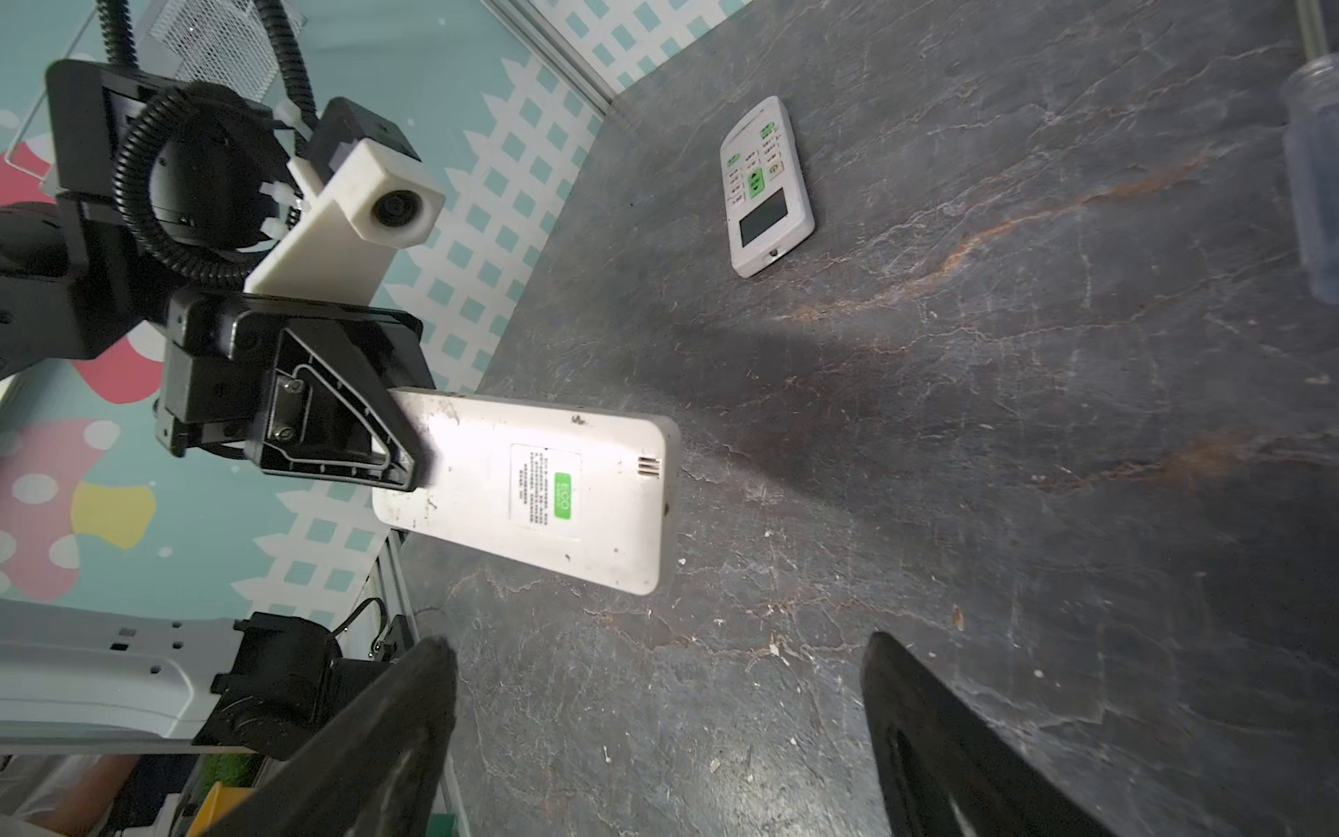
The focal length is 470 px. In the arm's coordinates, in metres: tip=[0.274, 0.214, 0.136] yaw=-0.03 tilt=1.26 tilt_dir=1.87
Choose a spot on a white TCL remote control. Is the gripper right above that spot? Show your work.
White TCL remote control: at (769, 216)
Spot straight below the gripper: (906, 715)
Offset right in the image ≈ 0.005 m, ignoring height (the point only appears left of the landing spot because of the viewpoint)
Offset up in the image ≈ 0.251 m
Image right, in the arm's axes = (cos(yaw), sin(yaw)) = (cos(-0.03), sin(-0.03)) = (1.000, -0.030)
Image up, in the arm's axes = (-sin(yaw), cos(yaw)) = (0.030, 1.000)
Move = offset right · image right + offset up · image up = 0.005 · (1.000, -0.030) + 0.251 · (0.030, 1.000) = (0.013, 0.251) m
Target = tip + move = (0.274, 0.214) + (0.013, 0.251) = (0.287, 0.465) m
Length of the move = √(0.013² + 0.251²) = 0.251 m
Lined up (within 0.02 m)? 0.251 ≥ 0.02, so no
